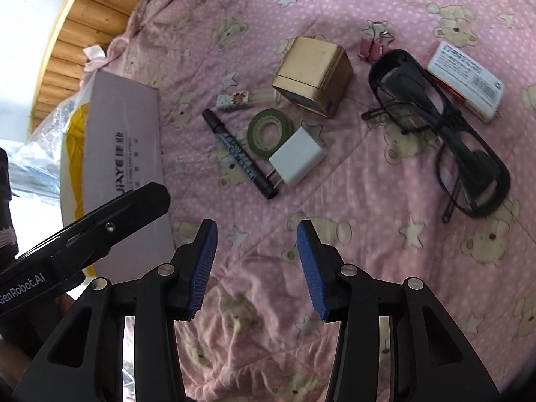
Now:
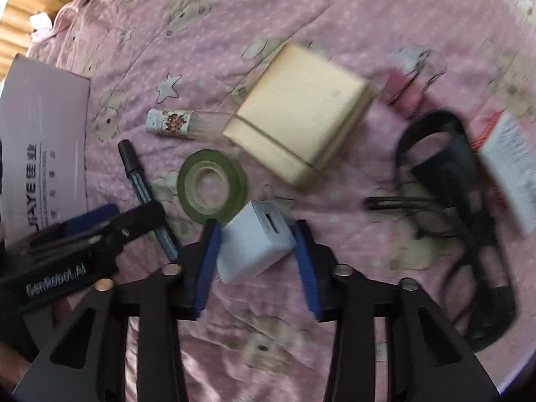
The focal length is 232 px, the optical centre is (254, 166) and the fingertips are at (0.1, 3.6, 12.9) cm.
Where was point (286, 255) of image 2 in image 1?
[321, 161]
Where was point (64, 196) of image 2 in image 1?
[145, 171]
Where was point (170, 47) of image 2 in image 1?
[224, 55]
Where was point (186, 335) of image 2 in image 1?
[252, 255]
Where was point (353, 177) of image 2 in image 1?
[352, 105]
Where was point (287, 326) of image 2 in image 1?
[330, 223]
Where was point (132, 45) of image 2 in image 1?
[193, 59]
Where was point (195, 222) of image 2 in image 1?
[262, 157]
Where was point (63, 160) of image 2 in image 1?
[144, 144]
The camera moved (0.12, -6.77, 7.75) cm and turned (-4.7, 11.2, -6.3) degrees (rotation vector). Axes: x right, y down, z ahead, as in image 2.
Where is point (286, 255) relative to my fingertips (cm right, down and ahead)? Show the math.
In image 1: (321, 161)
Lens distortion: small
With the camera's turn undone = (321, 161) rotated by (4.7, -11.2, 6.3) degrees = (275, 147)
Shift in y = 147 - 255 = -108 px
Pixels from centre = 147 - 166 = -19 px
Depth = (focal length * move down - pixels from centre * move ahead) / shift = (232 * (-6.77) - (-19) * 7.75) / (-108) = (-1570.64 - (-147.25)) / (-108) = -1423.39 / (-108) = 13.2 cm
Right of the camera ≈ 1.9 cm
Down from the camera ≈ 5.4 cm
Offset = (right, down, depth) - fingertips = (1.9, 5.4, 13.2) - (0.1, 3.6, 12.9) = (1.8, 1.8, 0.3) cm
Would the fingertips close on that exact spot? maybe
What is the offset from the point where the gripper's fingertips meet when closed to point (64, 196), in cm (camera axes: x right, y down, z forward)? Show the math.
In image 1: (145, 171)
Lens distortion: too large to triangulate
Depth by eye ≈ 18.7 cm
Right of the camera ≈ -20.7 cm
Down from the camera ≈ 3.2 cm
Offset = (right, down, depth) - fingertips = (-20.7, 3.2, 18.7) - (0.1, 3.6, 12.9) = (-20.8, -0.4, 5.8) cm
Would the fingertips close on that exact spot? no
